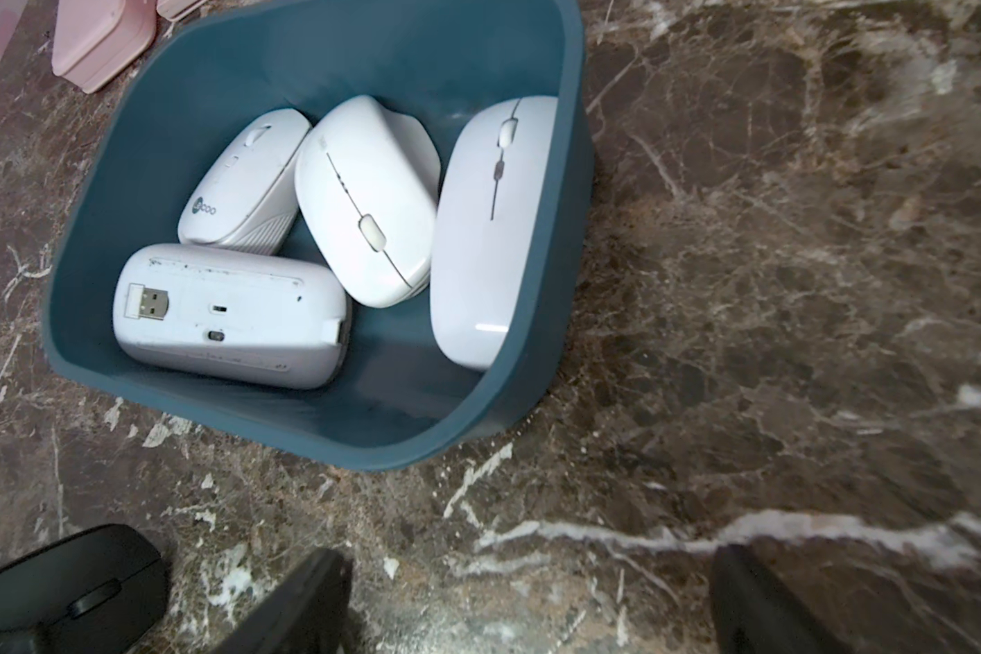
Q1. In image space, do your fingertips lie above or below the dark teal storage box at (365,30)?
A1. In the shot, the fingertips are below the dark teal storage box at (365,30).

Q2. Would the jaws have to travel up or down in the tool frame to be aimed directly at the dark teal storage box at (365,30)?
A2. The gripper should go up.

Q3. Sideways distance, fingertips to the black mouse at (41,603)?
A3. My estimate is 19.3cm to the left.

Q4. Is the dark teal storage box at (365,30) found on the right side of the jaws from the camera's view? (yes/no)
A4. No.

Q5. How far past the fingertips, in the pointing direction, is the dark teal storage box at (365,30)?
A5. 16.7cm from the fingertips.

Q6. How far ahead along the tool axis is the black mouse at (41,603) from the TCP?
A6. Approx. 5.3cm.

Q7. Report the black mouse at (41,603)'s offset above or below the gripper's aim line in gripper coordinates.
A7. Shift 9.3cm down.

